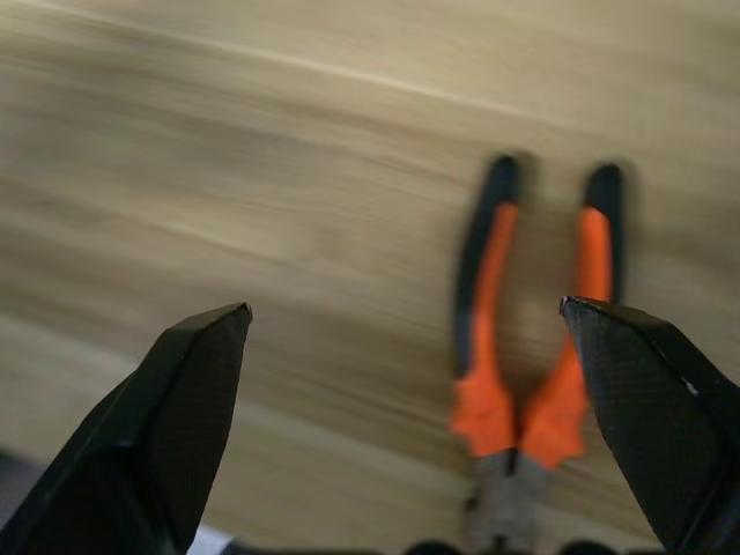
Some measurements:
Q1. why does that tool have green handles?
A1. they're not green, they're orange and black

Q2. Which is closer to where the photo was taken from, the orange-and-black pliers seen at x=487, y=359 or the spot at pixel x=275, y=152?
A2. Pretty sure it's the orange-and-black pliers seen at x=487, y=359.

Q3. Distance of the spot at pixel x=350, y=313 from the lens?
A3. Roughly 0.184m from the viewpoint.

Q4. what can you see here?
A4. there's a pair of pliers on a wooden surface, with the gripper's two fingers at the edges.

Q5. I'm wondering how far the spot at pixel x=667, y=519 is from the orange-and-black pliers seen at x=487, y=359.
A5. Approximately 0.086m.

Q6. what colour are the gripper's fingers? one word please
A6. black

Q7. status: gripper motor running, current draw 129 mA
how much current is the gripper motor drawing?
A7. the gripper motor is drawing 129 mA.

